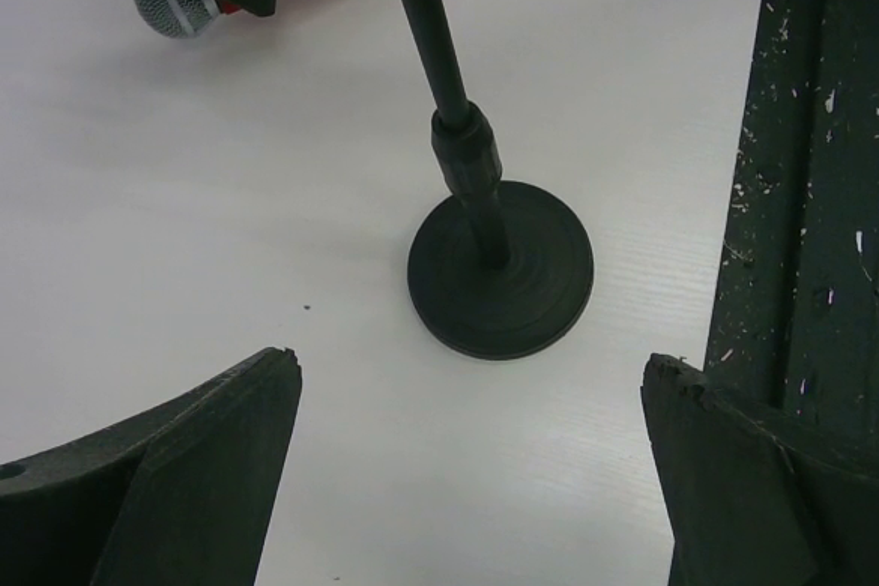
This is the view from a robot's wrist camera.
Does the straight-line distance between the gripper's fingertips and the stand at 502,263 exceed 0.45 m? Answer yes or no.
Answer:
no
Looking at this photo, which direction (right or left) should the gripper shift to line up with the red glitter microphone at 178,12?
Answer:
left
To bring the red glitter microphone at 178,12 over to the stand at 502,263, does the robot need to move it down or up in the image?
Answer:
down
